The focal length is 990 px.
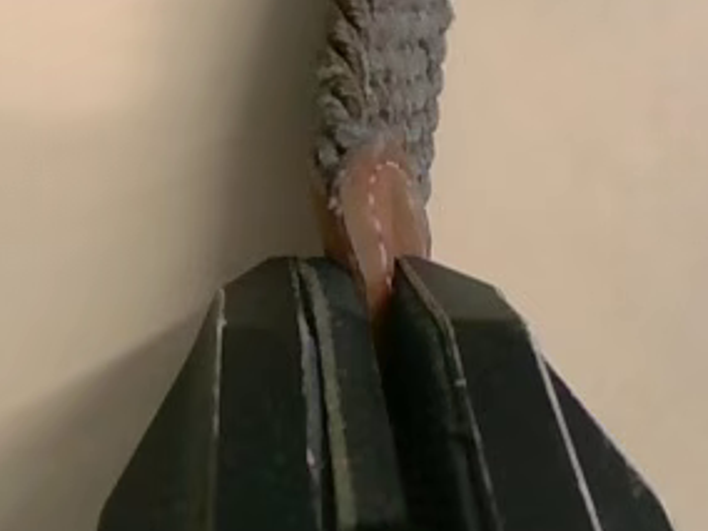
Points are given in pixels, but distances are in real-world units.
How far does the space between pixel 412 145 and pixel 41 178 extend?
0.114 ft

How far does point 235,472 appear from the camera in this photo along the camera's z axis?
0.206 ft

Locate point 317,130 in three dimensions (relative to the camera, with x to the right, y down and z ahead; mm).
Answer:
(-3, -12, 87)

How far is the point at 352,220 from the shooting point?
0.282 feet

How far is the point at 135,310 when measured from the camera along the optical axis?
0.093m

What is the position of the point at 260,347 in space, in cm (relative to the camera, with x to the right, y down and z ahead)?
(-0.7, 0.6, 7.2)

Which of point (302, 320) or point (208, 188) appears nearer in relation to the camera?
point (302, 320)

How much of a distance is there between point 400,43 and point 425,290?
2.7 cm

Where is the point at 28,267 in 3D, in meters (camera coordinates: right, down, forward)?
(-0.029, 0.000, 0.087)

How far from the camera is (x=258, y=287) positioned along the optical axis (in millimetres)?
78

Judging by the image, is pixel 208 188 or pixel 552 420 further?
pixel 208 188

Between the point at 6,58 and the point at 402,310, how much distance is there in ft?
0.138

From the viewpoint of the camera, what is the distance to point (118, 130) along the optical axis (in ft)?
0.305

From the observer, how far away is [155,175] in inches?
3.74

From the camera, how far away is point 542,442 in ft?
0.224

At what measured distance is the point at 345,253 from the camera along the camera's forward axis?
8.6cm

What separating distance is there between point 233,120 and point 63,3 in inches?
0.80

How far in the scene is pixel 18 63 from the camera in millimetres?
87

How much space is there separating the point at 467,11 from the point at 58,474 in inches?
2.80

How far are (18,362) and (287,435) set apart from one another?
3.3 centimetres
